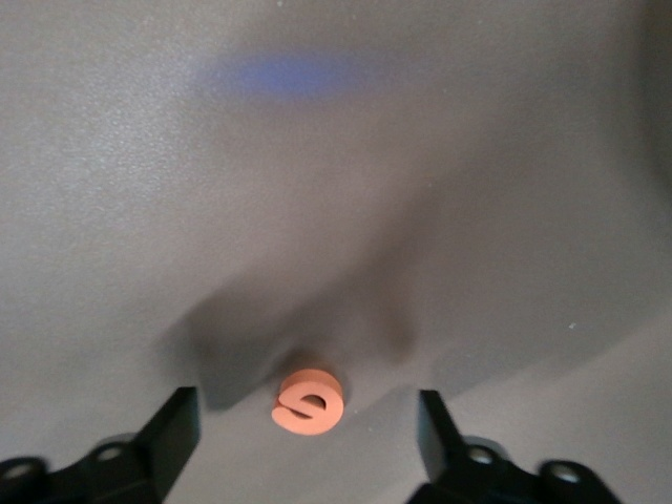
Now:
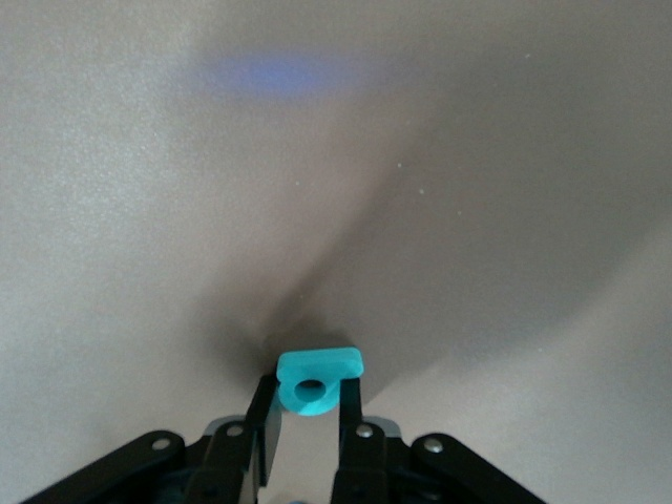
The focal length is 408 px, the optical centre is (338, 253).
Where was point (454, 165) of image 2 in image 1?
[398, 416]
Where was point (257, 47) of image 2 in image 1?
[257, 323]
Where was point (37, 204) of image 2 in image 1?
[56, 396]
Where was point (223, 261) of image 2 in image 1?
[199, 454]
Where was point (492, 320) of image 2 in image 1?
out of view
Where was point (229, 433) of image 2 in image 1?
on the gripper
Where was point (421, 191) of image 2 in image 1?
[369, 430]
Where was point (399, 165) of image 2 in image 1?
[355, 411]
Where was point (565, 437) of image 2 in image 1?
out of view
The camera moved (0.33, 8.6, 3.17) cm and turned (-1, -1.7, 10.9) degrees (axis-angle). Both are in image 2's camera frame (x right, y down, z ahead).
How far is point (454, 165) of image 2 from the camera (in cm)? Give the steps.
Same point in image 1: (398, 416)
Lens distortion: small
Without the rotation = (398, 416) rotated by (1, 1.7, -10.9) degrees = (439, 393)
Parallax in y = 393 - 165 = 228 px
Pixels from centre = 393 - 253 = 140 px
Depth = (focal length * move down - pixels from centre * move ahead) / parallax = (408 * 8.6 - 140 * 3.17) / 228 = (3508.8 - 443.8) / 228 = 3065 / 228 = 13.4 cm
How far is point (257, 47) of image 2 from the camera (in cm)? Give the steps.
Same point in image 1: (257, 323)
Lens distortion: small
Without the rotation = (257, 323) rotated by (1, 1.7, -10.9) degrees = (284, 328)
Parallax in y = 328 - 47 = 281 px
Pixels from centre = 328 - 253 = 75 px
Depth = (focal length * move down - pixels from centre * move ahead) / parallax = (408 * 8.6 - 75 * 3.17) / 281 = (3508.8 - 237.75) / 281 = 3271.05 / 281 = 11.6 cm
